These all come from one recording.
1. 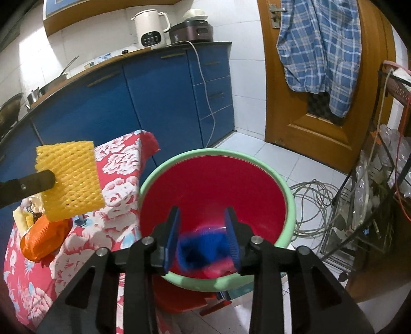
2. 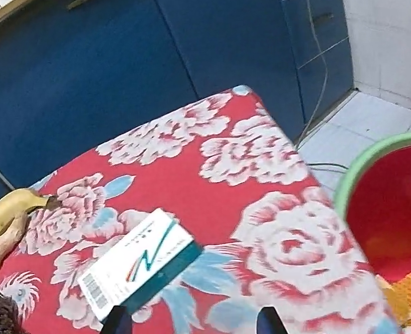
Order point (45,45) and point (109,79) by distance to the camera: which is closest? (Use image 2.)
Point (45,45).
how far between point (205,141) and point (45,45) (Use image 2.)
39.8 cm.
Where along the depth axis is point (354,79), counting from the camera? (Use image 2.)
119.8 cm.
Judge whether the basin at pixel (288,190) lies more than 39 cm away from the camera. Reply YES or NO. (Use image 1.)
NO.
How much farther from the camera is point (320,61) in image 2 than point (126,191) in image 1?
77.3 cm.
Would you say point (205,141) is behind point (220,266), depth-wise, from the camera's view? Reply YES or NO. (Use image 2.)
YES.
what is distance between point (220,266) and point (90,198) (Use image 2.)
18.4 cm.
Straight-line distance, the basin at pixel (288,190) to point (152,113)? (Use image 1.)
73.7 cm.
